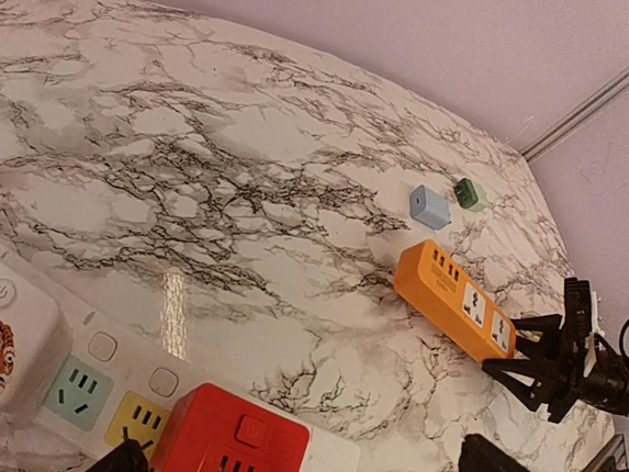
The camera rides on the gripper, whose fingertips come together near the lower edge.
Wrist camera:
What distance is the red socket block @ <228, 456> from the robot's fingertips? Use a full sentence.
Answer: The red socket block @ <228, 456> lies roughly 67 millimetres from the fingertips.
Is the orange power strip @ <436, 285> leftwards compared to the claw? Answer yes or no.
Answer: no
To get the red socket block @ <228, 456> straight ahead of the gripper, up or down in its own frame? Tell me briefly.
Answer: Shift down.
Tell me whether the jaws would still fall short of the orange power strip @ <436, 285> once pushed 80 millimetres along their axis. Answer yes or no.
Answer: yes
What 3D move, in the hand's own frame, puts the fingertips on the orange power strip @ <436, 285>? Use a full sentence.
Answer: Go 113 millimetres to the right, 48 millimetres down and 204 millimetres forward.
